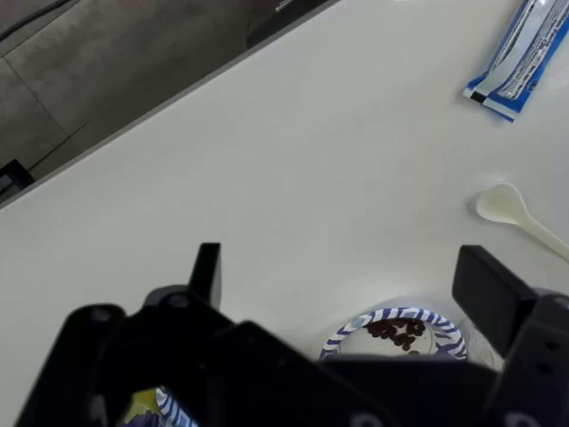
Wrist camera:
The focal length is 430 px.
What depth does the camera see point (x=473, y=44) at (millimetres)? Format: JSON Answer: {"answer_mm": 340}
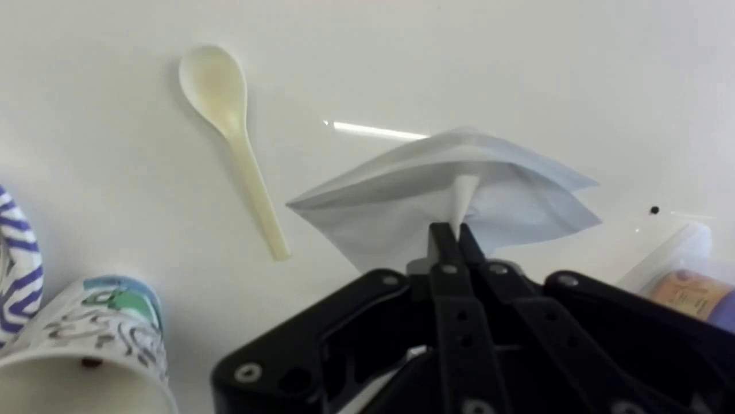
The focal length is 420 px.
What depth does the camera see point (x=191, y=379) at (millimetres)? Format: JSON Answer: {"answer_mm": 299}
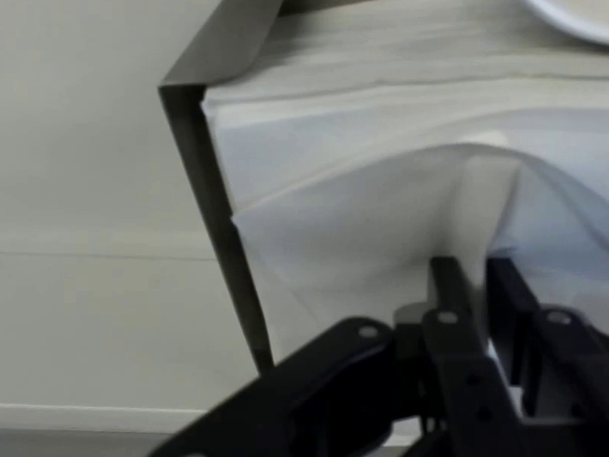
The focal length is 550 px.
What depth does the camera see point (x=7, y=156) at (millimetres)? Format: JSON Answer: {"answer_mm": 311}
